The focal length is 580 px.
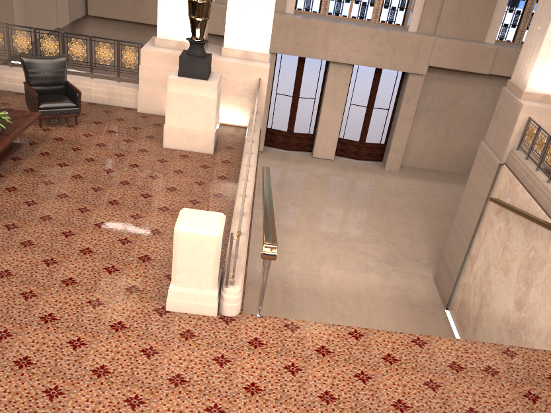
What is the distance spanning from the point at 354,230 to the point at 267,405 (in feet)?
31.0

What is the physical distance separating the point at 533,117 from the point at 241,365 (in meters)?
7.03

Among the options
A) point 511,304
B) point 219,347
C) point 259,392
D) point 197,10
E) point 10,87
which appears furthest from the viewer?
point 10,87

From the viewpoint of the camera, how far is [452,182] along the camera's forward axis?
55.4ft

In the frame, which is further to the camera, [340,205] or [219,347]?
[340,205]

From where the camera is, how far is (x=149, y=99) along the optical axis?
932 centimetres

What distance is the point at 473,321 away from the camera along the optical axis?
9.75m

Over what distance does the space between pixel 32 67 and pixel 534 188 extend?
7.29m

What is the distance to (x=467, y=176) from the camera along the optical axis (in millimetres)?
17480

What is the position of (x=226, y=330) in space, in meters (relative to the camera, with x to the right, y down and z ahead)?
(-0.41, 1.05, 4.82)

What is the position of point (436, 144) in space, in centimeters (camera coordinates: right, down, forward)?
(468, -177, 1729)

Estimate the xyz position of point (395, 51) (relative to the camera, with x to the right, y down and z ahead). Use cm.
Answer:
(308, -392, 1555)

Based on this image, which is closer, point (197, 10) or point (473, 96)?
point (197, 10)

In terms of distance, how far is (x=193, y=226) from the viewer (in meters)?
4.69

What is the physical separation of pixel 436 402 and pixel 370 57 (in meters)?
12.5

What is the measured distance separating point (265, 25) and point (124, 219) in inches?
168

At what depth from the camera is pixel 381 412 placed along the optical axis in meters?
4.21

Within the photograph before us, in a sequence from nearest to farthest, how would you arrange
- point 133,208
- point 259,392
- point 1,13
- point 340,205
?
point 259,392, point 133,208, point 1,13, point 340,205

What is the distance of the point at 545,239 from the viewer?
26.0 ft

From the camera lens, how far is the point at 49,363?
13.8 ft

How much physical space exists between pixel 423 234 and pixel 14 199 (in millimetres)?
9670

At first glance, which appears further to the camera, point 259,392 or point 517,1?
point 517,1

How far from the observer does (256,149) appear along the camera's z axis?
796 centimetres
